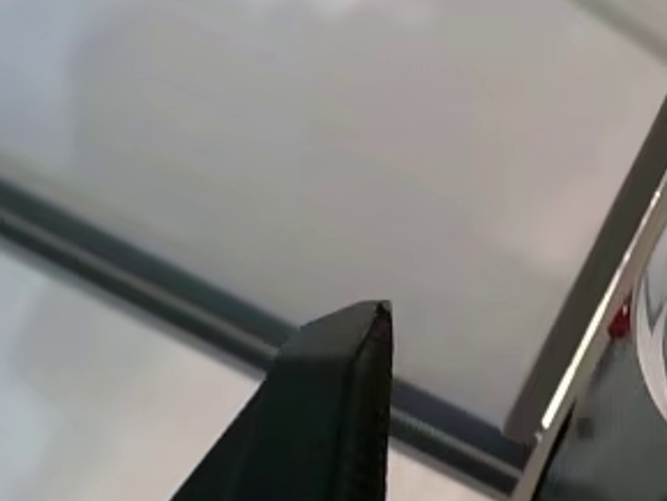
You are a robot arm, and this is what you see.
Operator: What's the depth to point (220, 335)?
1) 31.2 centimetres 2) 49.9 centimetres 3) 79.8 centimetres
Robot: 3)
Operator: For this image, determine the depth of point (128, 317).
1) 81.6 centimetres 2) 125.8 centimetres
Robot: 1)
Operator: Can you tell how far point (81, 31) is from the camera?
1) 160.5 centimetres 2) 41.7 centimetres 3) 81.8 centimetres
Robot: 3)
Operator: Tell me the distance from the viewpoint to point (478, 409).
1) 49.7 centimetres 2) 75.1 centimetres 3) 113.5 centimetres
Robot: 2)
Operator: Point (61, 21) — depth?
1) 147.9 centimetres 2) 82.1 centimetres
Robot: 2)
